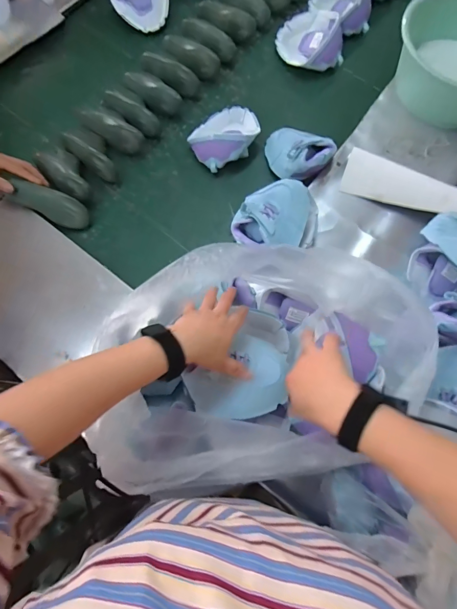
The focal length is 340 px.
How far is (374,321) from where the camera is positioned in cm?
51.1

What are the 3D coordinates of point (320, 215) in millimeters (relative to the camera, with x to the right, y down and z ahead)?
(188, -182, 698)

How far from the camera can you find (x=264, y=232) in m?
0.608

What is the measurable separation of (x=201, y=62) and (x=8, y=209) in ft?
1.801

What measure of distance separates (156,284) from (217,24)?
74.5cm

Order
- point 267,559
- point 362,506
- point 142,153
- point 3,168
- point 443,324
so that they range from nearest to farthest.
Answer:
1. point 267,559
2. point 362,506
3. point 443,324
4. point 3,168
5. point 142,153

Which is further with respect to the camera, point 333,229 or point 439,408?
point 333,229

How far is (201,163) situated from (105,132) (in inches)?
8.32

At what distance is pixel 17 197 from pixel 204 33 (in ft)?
1.890

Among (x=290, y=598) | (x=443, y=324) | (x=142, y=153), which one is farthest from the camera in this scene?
(x=142, y=153)

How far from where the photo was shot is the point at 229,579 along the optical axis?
0.202m

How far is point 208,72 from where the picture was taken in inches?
32.28

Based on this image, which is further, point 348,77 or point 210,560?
point 348,77

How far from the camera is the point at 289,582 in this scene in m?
0.208

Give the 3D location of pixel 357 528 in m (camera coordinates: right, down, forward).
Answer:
(0.153, 0.265, 0.404)

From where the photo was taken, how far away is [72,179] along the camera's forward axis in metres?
0.687

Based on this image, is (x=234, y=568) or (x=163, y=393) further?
(x=163, y=393)

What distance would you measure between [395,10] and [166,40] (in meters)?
0.601

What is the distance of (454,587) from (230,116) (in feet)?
2.880

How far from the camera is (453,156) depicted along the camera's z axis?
73.4 centimetres

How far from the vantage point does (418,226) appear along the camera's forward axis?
26.58 inches

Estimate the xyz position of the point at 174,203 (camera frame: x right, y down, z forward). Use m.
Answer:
(-0.116, -0.217, 0.734)

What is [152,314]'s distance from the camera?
454 millimetres
